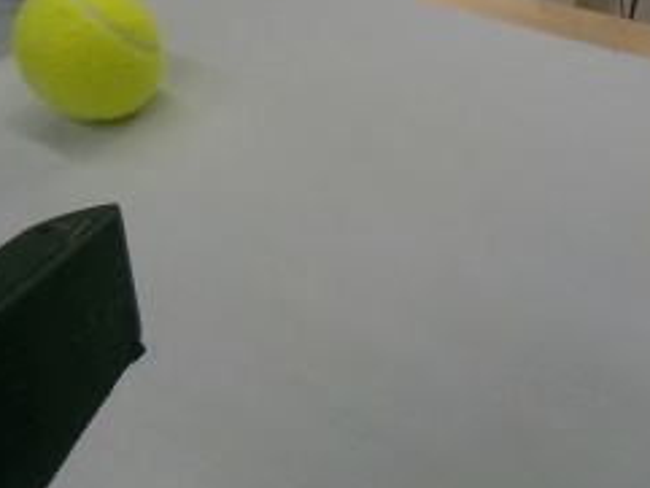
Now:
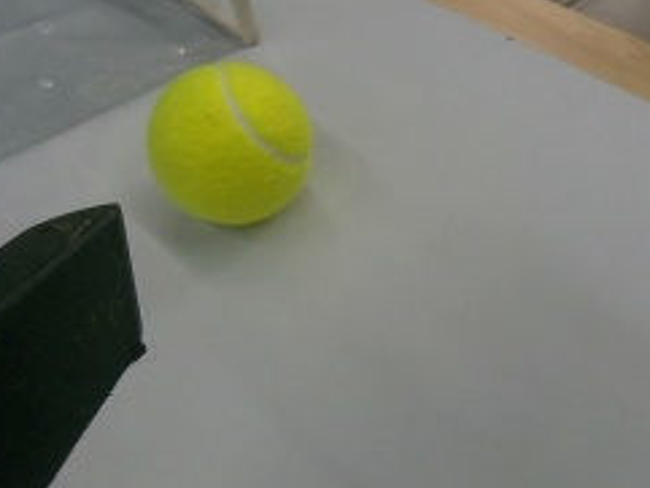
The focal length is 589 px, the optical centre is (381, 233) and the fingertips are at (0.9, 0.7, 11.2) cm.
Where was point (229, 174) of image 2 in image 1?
[86, 57]
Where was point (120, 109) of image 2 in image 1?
out of view
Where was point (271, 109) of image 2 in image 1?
[116, 4]
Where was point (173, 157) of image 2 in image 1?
[36, 50]
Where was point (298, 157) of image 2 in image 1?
[148, 48]
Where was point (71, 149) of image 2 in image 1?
out of view
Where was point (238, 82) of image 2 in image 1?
out of view
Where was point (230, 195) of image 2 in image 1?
[91, 77]
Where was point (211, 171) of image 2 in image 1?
[70, 56]
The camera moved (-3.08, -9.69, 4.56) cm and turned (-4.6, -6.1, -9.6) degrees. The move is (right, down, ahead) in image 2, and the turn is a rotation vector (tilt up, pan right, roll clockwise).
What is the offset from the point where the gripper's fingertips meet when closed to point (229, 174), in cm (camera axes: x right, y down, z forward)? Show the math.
Same point in image 1: (86, 57)
Lens distortion: small
Corrected for the turn = (86, 57) rotated by (4.6, 6.1, 9.6) degrees = (189, -28)
Parallax in y = -28 − 174 = -202 px
Pixels from centre = -28 − 233 = -261 px
Depth = (focal length × move down − pixels from centre × move ahead) / parallax = (589 × (-9.69) − (-261) × 4.56) / (-202) = (-5707.41 − (-1190.16)) / (-202) = -4517.25 / (-202) = 22.4 cm
Right of the camera = (x − centre x) × depth / focal length = (229 − 381) × 22.4 / 589 = -5.8 cm
Down from the camera = (y − centre y) × depth / focal length = (174 − 233) × 22.4 / 589 = -2.2 cm
From the fingertips = (right, down, depth) − fingertips = (-5.8, -2.2, 22.4) − (0.9, 0.7, 11.2) = (-6.7, -2.9, 11.2) cm
Between the fingers? no
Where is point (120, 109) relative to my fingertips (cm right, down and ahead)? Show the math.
Same point in image 1: out of view, so can't triangulate
Depth by eye ≈ 30.8 cm
Right of the camera ≈ -13.8 cm
Down from the camera ≈ -6.6 cm
From the fingertips = (right, down, depth) − fingertips = (-13.8, -6.6, 30.8) − (0.9, 0.7, 11.2) = (-14.7, -7.3, 19.6) cm
Between the fingers? no
